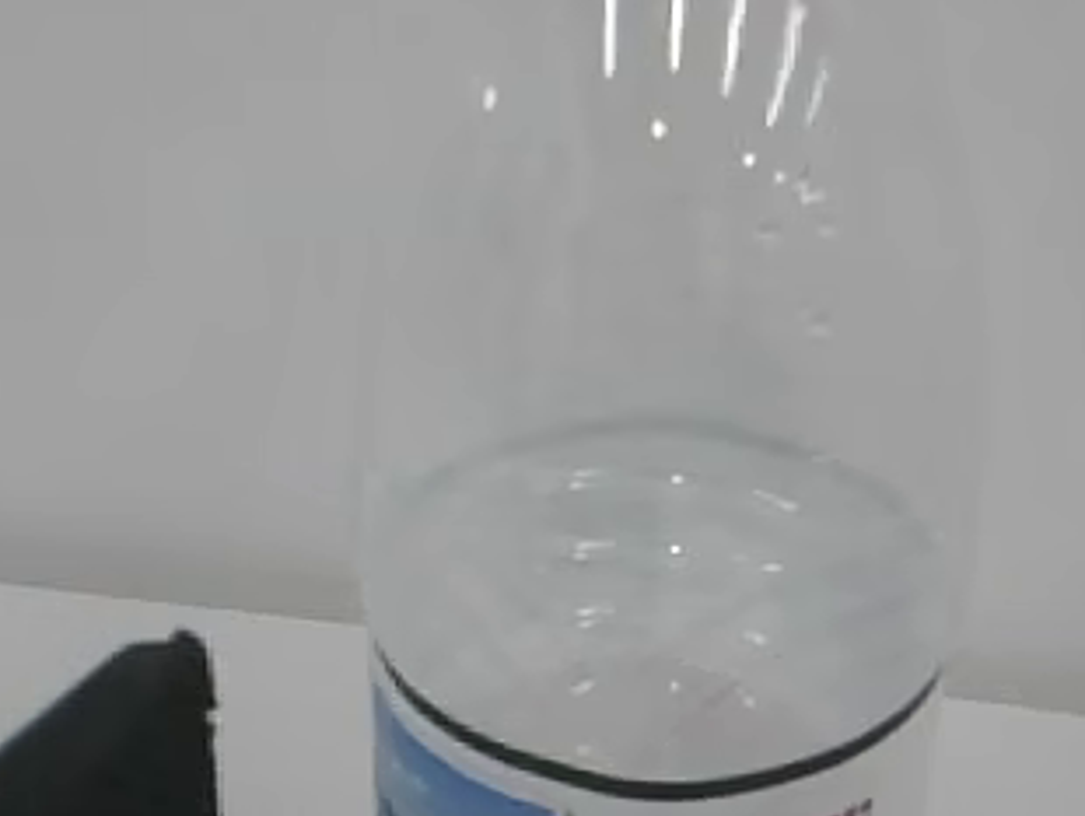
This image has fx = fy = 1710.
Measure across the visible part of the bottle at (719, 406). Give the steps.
Real size ≈ 13.0 cm
Edges: (372, 406), (974, 406)
Size in pixels = 974 - 372 = 602 px
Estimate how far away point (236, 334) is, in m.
0.372
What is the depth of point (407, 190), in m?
0.350
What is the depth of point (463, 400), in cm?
37.3
